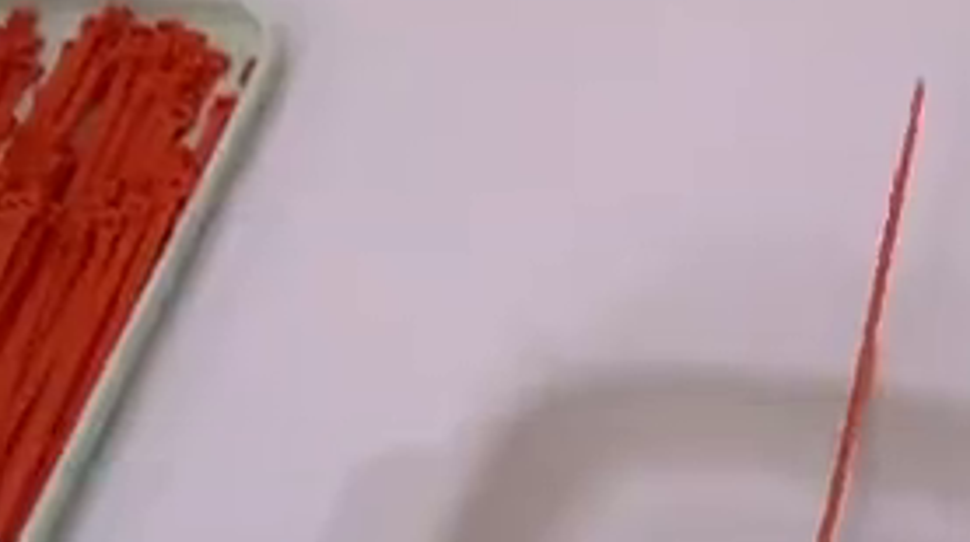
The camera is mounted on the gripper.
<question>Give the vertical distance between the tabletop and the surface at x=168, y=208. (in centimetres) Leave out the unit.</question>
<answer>1.5</answer>
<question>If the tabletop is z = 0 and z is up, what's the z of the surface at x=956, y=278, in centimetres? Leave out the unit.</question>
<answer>0.0</answer>
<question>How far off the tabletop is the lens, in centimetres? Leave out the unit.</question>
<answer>33.4</answer>
